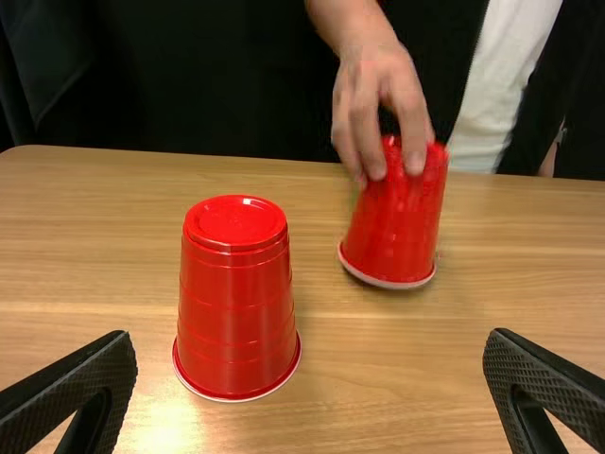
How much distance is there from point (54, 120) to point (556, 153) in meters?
0.933

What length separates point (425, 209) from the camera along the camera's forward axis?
306 millimetres

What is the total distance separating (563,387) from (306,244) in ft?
1.147

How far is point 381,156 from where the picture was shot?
29.4cm

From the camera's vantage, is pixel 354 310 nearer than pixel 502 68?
Yes

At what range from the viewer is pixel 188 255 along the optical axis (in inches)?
8.31

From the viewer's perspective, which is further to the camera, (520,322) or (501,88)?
(501,88)

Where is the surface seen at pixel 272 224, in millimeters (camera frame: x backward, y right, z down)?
(-221, -20, 0)

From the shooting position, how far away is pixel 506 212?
0.524 m

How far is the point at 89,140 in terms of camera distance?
67.0 centimetres

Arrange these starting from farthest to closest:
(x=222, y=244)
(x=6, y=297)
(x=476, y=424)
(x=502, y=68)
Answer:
(x=502, y=68)
(x=6, y=297)
(x=476, y=424)
(x=222, y=244)

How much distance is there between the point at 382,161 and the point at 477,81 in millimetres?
431

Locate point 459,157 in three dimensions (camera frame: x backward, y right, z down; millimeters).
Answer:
(-681, 285, -125)

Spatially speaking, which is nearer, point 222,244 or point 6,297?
point 222,244

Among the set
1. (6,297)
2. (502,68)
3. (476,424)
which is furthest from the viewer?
(502,68)

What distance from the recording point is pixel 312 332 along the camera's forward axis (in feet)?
0.987

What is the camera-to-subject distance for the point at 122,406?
7.5cm

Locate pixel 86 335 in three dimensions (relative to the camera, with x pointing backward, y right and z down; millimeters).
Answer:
(-278, -166, 83)

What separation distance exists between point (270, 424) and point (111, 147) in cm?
62.6

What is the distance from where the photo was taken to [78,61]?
1.918 ft

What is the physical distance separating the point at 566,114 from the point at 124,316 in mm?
782

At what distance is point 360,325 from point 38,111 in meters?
0.644

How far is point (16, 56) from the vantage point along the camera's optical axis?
1.899ft
